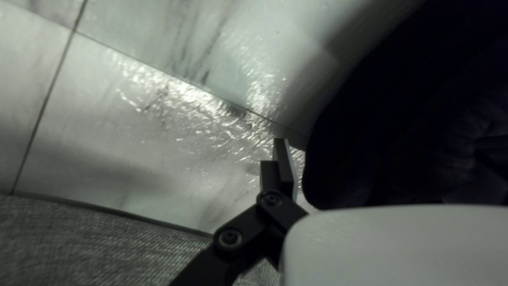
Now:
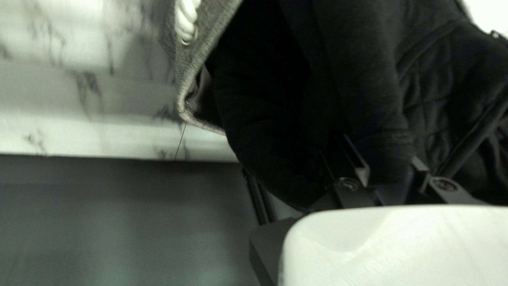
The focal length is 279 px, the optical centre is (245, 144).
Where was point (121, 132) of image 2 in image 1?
out of view
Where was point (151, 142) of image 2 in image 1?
out of view
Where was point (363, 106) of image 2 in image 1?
moved
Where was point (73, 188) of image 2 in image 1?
out of view
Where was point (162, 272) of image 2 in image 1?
out of view
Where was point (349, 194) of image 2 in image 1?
on the gripper
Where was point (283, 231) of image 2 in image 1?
on the gripper
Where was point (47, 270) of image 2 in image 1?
out of view
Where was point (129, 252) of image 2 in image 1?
out of view
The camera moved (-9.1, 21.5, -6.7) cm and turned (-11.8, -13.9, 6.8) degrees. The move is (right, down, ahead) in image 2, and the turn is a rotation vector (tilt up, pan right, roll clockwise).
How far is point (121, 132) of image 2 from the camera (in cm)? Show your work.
Match in image 1: out of view, so can't triangulate
Depth ≈ 40.6 cm
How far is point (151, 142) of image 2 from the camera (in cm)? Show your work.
Match in image 1: out of view, so can't triangulate
Depth ≈ 43.5 cm
